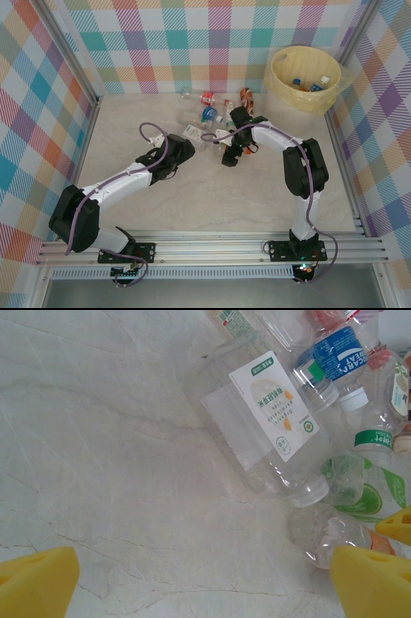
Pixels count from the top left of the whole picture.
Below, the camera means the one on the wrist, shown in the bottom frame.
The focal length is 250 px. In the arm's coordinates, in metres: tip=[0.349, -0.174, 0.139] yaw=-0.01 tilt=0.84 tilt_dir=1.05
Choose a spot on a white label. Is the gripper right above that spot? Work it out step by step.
White label: pixel (269, 419)
Going straight down, the gripper lands at: (131, 544)
Offset right in the image ≈ 0.097 m
Offset up in the image ≈ 0.101 m
Image right, in the arm's axes = (cos(yaw), sin(yaw)) = (cos(-0.01), sin(-0.01)) = (1.000, -0.010)
Image up, in the arm's axes = (-sin(yaw), cos(yaw)) = (0.010, 1.000)
Move = offset right * image right + offset up * image up = 0.097 * (1.000, -0.010) + 0.101 * (0.010, 1.000) = (0.098, 0.100) m
Goal = tip + move = (0.349, -0.174) + (0.098, 0.100) = (0.447, -0.074) m
Distance to move = sqrt(0.098^2 + 0.100^2) = 0.140 m
Lined up (within 0.02 m)? 0.140 >= 0.02, so no
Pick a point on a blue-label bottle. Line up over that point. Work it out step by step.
Blue-label bottle: pixel (337, 352)
Going straight down, the gripper lands at: (131, 544)
Offset right in the image ≈ 0.191 m
Offset up in the image ≈ 0.195 m
Image right, in the arm's axes = (cos(yaw), sin(yaw)) = (cos(-0.01), sin(-0.01)) = (1.000, -0.010)
Image up, in the arm's axes = (-sin(yaw), cos(yaw)) = (0.010, 1.000)
Move = offset right * image right + offset up * image up = 0.191 * (1.000, -0.010) + 0.195 * (0.010, 1.000) = (0.193, 0.193) m
Goal = tip + move = (0.349, -0.174) + (0.193, 0.193) = (0.542, 0.019) m
Distance to move = sqrt(0.193^2 + 0.193^2) = 0.273 m
Lined up before moving (within 0.02 m)? 0.273 >= 0.02, so no
